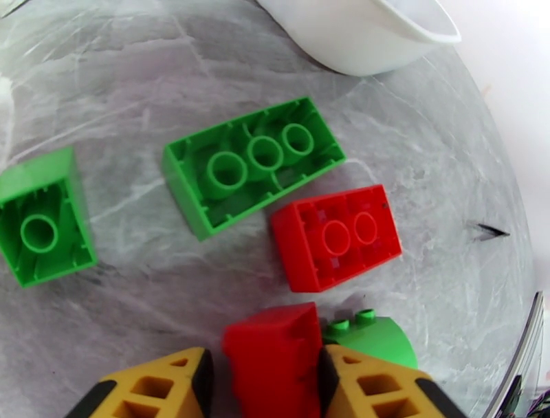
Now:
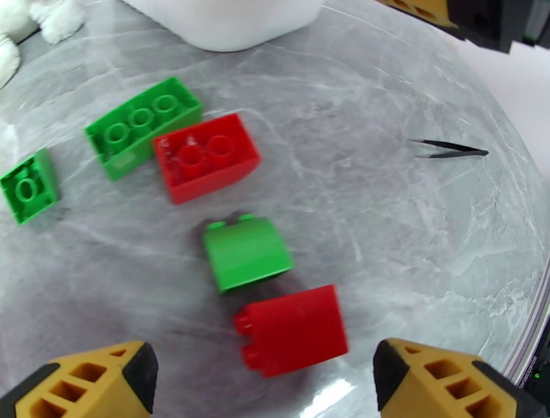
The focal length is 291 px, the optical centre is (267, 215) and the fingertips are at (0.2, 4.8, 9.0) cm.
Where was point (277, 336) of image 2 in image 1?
out of view
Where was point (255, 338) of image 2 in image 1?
out of view
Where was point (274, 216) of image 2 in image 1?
[379, 303]
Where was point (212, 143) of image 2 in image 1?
[356, 221]
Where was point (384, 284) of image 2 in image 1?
[436, 363]
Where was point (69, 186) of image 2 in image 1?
[110, 226]
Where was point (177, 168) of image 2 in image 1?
[318, 251]
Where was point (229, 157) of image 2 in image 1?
[371, 245]
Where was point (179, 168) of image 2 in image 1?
[320, 252]
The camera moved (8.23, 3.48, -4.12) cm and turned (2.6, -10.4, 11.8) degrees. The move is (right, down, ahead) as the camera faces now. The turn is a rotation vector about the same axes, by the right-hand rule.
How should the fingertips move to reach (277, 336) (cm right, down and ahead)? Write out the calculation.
Match in image 1: out of view, so can't triangulate
Depth by eye ≈ 10.7 cm
Right of the camera ≈ 0.4 cm
Down from the camera ≈ 4.8 cm
From the fingertips = (right, down, depth) - fingertips = (0.4, 4.8, 10.7) - (0.2, 4.8, 9.0) = (0.2, 0.0, 1.7) cm
Would closing now pinch that exact spot? no
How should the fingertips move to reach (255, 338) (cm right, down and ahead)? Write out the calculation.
Match in image 1: out of view, so can't triangulate
Depth by eye ≈ 10.6 cm
Right of the camera ≈ -0.5 cm
Down from the camera ≈ 4.8 cm
From the fingertips = (right, down, depth) - fingertips = (-0.5, 4.8, 10.6) - (0.2, 4.8, 9.0) = (-0.7, 0.0, 1.6) cm
Would closing now pinch that exact spot? maybe
